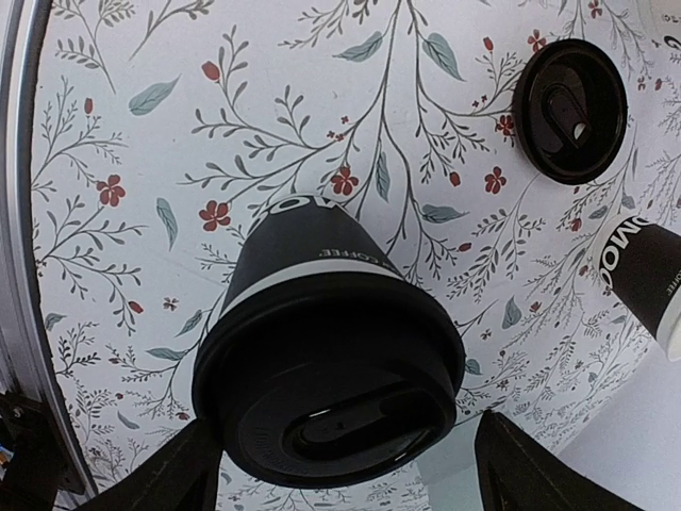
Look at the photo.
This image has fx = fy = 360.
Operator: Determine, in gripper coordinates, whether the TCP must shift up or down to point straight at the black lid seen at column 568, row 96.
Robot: up
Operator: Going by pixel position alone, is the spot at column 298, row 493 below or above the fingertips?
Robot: below
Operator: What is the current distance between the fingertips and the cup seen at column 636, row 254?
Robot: approx. 9.9 in
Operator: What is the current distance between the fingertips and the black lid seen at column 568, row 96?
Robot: approx. 8.9 in
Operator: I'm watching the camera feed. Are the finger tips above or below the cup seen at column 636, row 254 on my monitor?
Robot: below
